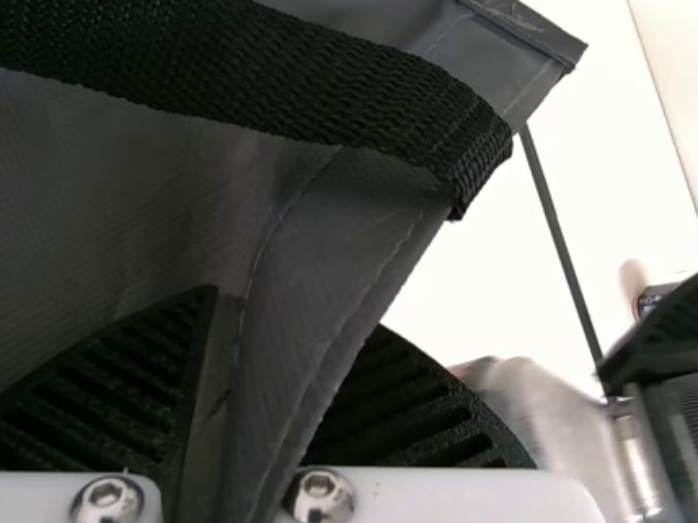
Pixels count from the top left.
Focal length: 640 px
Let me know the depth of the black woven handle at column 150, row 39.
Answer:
about 12.7cm
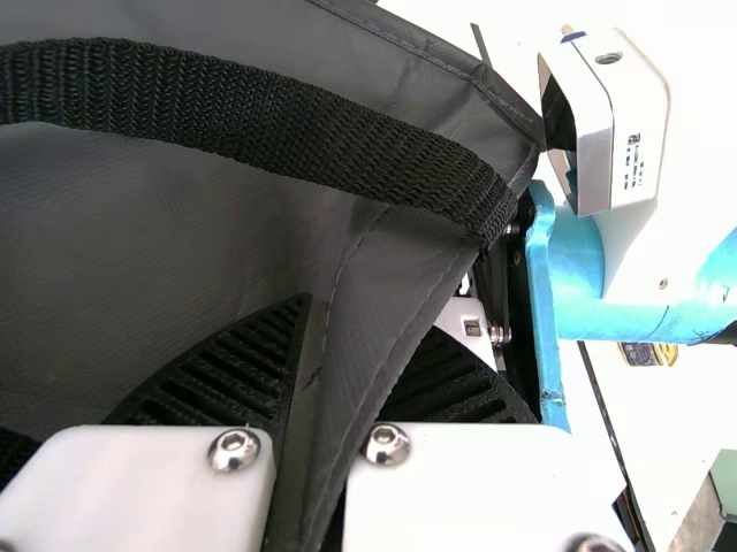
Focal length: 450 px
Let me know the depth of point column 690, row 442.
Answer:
about 65.3cm
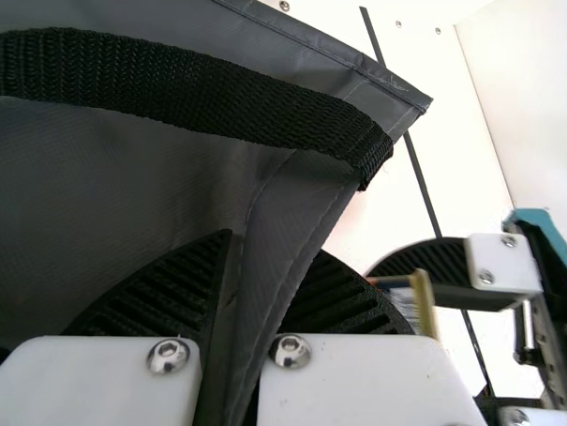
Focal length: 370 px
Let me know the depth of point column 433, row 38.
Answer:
about 66.4cm
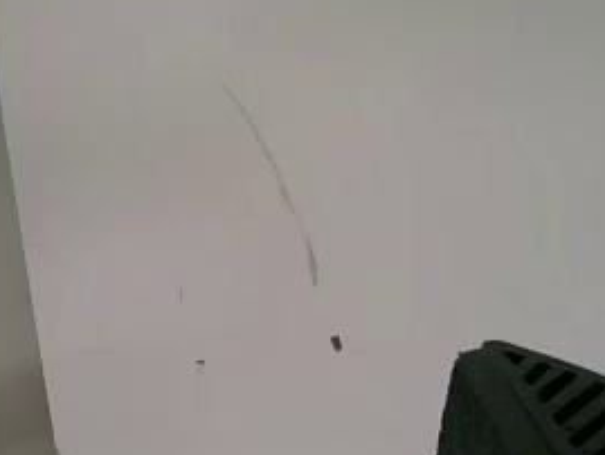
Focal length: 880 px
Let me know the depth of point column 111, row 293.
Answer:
about 38.7cm
